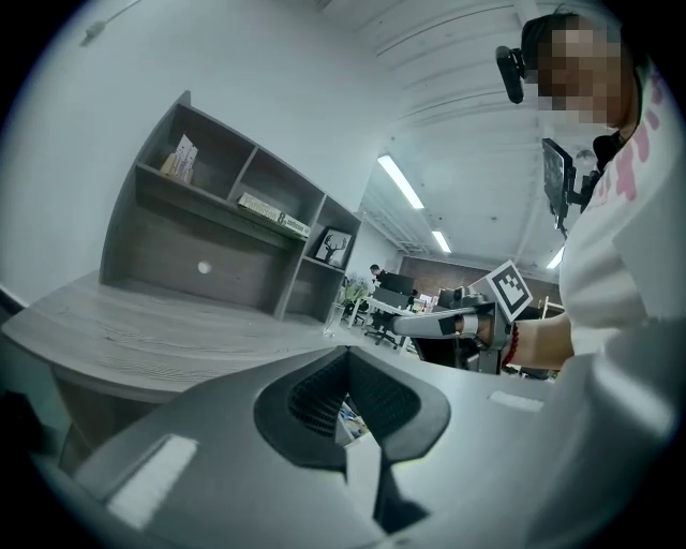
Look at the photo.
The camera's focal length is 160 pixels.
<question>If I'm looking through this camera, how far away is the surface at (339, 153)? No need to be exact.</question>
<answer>0.78 m</answer>
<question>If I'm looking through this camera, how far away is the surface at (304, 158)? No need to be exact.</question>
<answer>0.67 m</answer>
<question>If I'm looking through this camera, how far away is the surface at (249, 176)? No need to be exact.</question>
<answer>0.52 m</answer>
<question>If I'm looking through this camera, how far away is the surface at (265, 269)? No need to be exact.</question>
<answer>0.65 m</answer>
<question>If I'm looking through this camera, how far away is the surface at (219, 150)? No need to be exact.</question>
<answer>0.41 m</answer>
